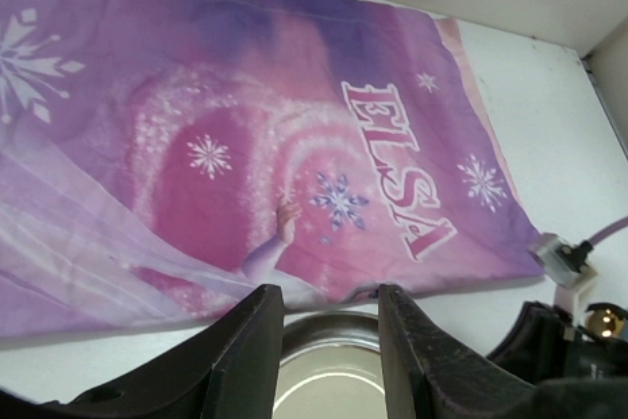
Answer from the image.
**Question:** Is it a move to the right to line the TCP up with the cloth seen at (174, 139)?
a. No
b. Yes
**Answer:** a

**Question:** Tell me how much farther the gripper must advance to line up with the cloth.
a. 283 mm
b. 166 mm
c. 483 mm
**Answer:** a

